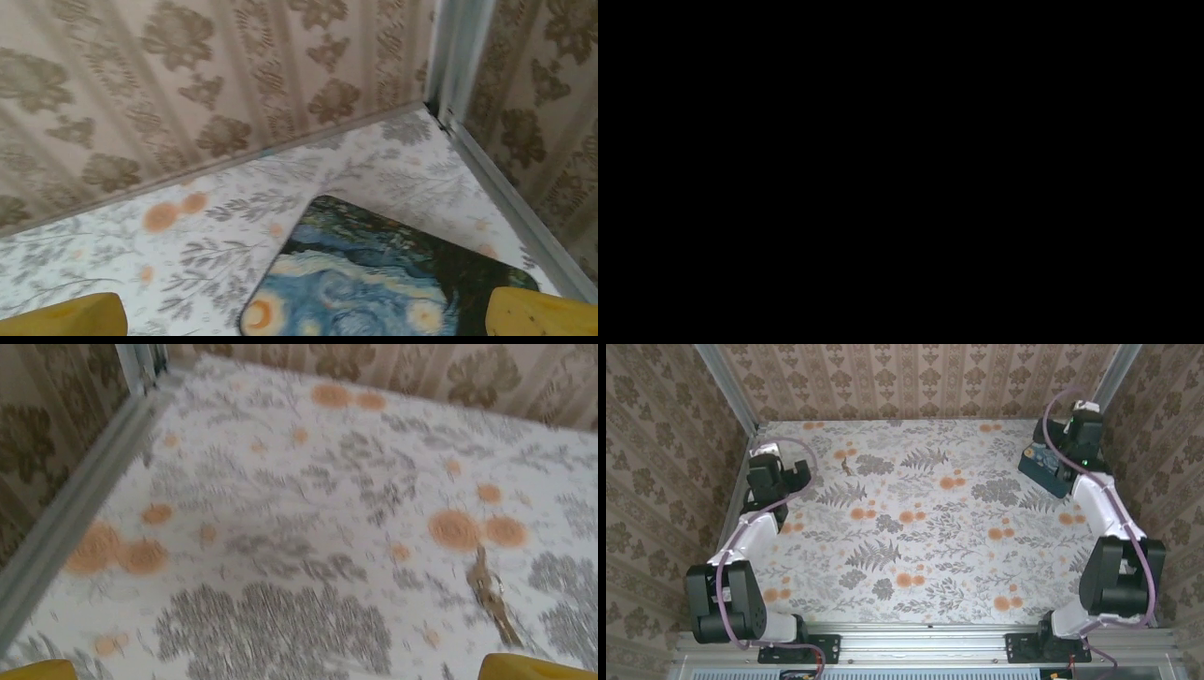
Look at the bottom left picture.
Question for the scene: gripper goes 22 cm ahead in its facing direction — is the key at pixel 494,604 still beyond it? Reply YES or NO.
NO
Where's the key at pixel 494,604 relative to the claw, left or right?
Right
